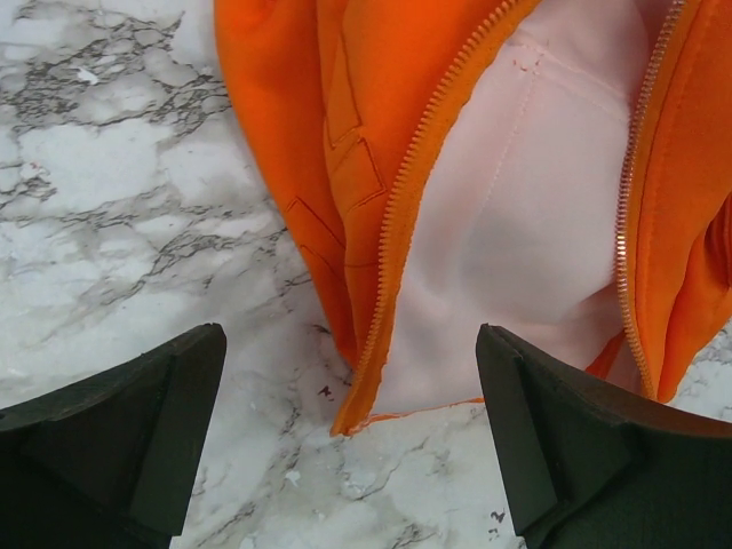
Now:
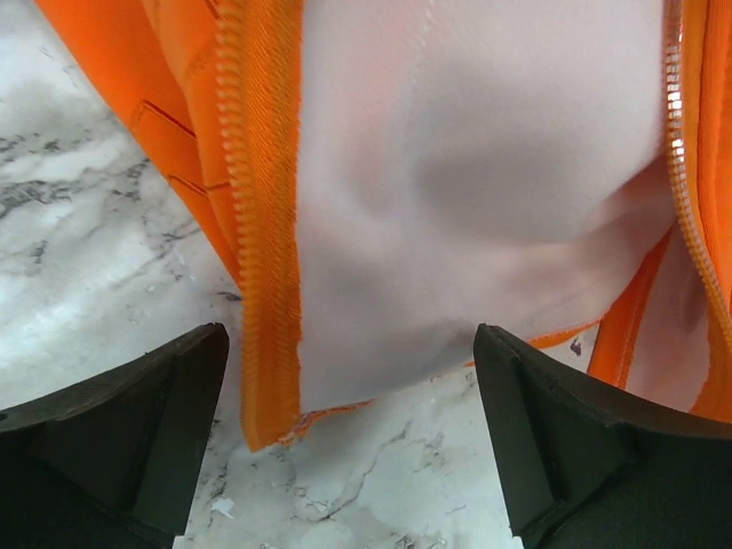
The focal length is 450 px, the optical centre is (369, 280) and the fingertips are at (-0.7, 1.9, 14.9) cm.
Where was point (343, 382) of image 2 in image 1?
[399, 396]
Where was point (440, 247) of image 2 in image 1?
[472, 318]
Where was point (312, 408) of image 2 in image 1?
[375, 411]
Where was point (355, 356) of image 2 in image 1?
[410, 380]
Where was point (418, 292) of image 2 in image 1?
[454, 344]
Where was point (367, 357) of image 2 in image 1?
[417, 382]
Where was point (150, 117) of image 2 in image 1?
[298, 208]
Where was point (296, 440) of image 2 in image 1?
[350, 437]
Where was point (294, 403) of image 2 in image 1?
[369, 404]
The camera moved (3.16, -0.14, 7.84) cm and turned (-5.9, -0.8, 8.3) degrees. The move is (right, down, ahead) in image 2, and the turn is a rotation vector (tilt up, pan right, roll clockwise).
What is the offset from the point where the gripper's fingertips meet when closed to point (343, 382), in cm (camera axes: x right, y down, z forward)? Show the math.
Same point in image 1: (399, 396)
Lens distortion: small
Without the rotation = (399, 396) rotated by (5.9, 0.8, -8.3) degrees = (417, 342)
Disparity in x = 417 - 343 = 74 px
Pixels from centre = 417 - 369 = 48 px
Depth = (focal length * move right - pixels from centre * move ahead) / disparity = (450 * 3.16 - 48 * 7.84) / 74 = (1422 - 376.32) / 74 = 1045.68 / 74 = 14.1 cm
Right of the camera = (x - centre x) * depth / focal length = (343 - 369) * 14.1 / 450 = -0.8 cm
Down from the camera = (y - centre y) * depth / focal length = (382 - 280) * 14.1 / 450 = 3.2 cm
From the fingertips = (right, down, depth) - fingertips = (-0.8, 3.2, 14.1) - (-0.7, 1.9, 14.9) = (-0.1, 1.3, -0.8) cm
Between the fingers? yes
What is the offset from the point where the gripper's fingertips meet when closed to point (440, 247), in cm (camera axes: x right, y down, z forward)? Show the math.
Same point in image 1: (472, 318)
Lens distortion: small
Without the rotation = (472, 318) rotated by (5.9, 0.8, -8.3) degrees = (480, 256)
Disparity in x = 480 - 440 = 40 px
Pixels from centre = 480 - 369 = 111 px
Depth = (focal length * move right - pixels from centre * move ahead) / disparity = (450 * 3.16 - 111 * 7.84) / 40 = (1422 - 870.24) / 40 = 551.76 / 40 = 13.8 cm
Right of the camera = (x - centre x) * depth / focal length = (440 - 369) * 13.8 / 450 = 2.2 cm
Down from the camera = (y - centre y) * depth / focal length = (247 - 280) * 13.8 / 450 = -1.0 cm
From the fingertips = (right, down, depth) - fingertips = (2.2, -1.0, 13.8) - (-0.7, 1.9, 14.9) = (2.9, -2.9, -1.1) cm
Between the fingers? no
